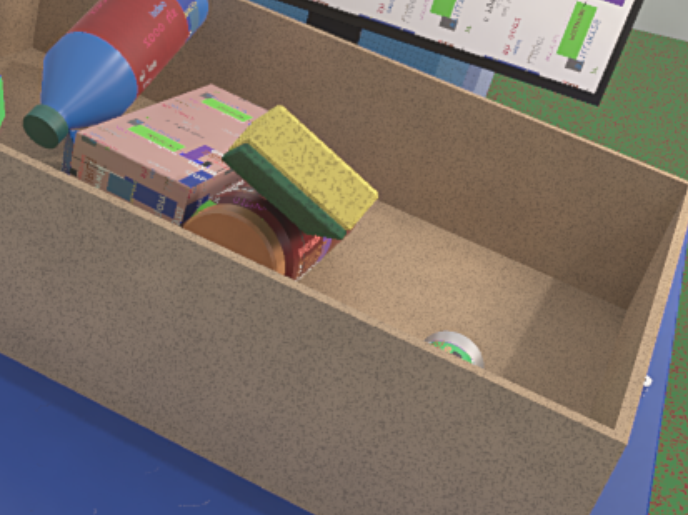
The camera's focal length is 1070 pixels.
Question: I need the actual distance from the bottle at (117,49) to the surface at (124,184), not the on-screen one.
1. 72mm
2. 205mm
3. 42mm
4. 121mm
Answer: 4

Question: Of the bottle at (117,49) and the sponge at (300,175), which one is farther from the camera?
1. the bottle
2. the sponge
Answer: 1

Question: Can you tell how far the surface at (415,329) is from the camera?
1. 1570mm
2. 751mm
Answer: 2

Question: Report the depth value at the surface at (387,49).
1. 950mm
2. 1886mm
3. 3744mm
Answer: 2

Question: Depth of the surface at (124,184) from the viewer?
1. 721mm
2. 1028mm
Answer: 1

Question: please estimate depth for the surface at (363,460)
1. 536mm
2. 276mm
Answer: 1

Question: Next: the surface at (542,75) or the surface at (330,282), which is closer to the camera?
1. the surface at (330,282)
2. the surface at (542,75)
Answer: 1

